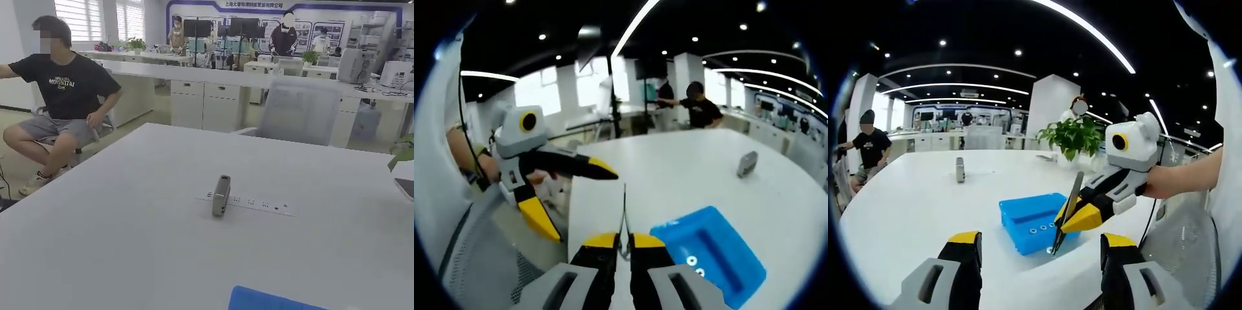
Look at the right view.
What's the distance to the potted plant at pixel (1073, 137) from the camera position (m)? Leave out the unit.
0.696
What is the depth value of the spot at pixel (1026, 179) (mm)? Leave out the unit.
575
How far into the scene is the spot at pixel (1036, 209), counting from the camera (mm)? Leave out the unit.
329
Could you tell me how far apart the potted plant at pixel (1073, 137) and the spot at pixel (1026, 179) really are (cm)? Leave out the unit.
33.9
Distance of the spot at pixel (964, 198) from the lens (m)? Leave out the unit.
0.349
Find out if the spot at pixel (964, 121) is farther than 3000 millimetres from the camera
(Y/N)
Y.
